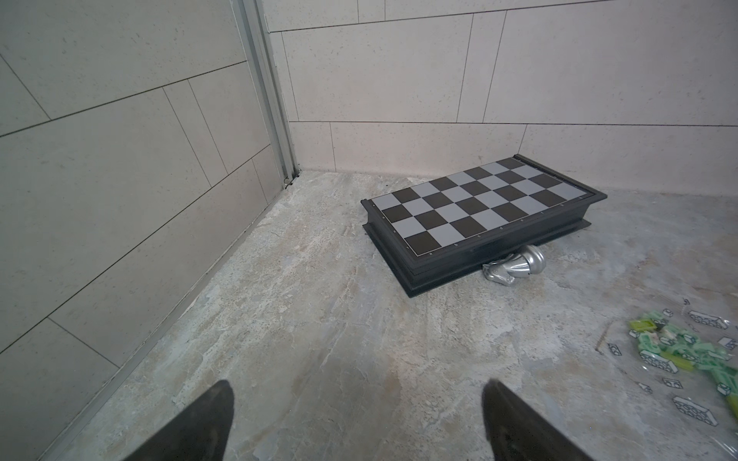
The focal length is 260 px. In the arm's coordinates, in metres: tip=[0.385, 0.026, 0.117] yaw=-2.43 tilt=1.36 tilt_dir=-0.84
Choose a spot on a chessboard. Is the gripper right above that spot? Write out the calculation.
Chessboard: at (503, 204)
Going straight down, the gripper lands: below the picture
Gap right in the picture ≈ 0.167 m
Gap up in the picture ≈ 0.212 m
Picture right, in the arm's axes = (cos(yaw), sin(yaw)) = (cos(-2.43), sin(-2.43)) = (-0.757, -0.653)
Picture up, in the arm's axes = (-sin(yaw), cos(yaw)) = (0.653, -0.757)
Move = gap right × picture right + gap up × picture up = 0.167 × (-0.757, -0.653) + 0.212 × (0.653, -0.757) = (0.012, -0.270) m
Target = tip + move = (0.385, 0.026) + (0.012, -0.270) = (0.397, -0.244) m
Distance to move = √(0.012² + (-0.270)²) = 0.270 m
Lined up (within 0.02 m)? 0.270 ≥ 0.02, so no
